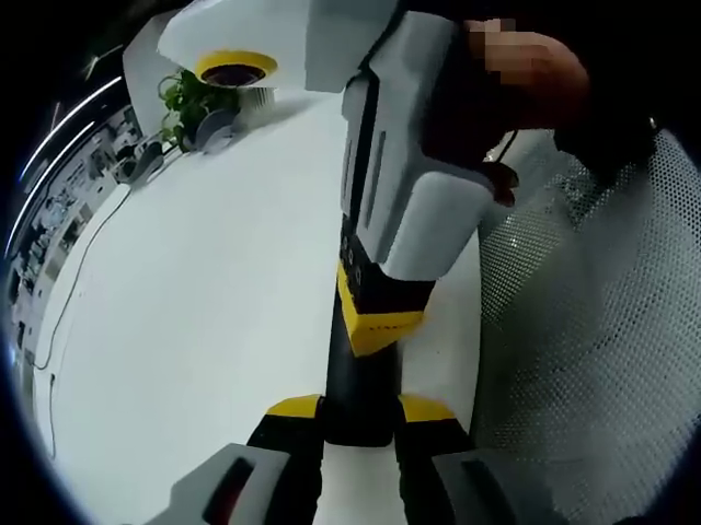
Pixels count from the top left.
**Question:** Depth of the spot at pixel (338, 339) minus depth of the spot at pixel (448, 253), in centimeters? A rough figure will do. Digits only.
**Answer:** 7

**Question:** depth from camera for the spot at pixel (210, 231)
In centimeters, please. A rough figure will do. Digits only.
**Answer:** 21

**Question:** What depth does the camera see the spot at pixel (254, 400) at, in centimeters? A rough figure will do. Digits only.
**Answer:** 12

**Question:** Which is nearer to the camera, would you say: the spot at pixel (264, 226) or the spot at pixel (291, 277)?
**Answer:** spot at pixel (291, 277)

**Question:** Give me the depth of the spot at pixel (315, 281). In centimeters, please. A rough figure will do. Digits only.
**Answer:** 17

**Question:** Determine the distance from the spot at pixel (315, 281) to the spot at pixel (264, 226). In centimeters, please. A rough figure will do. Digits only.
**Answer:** 9

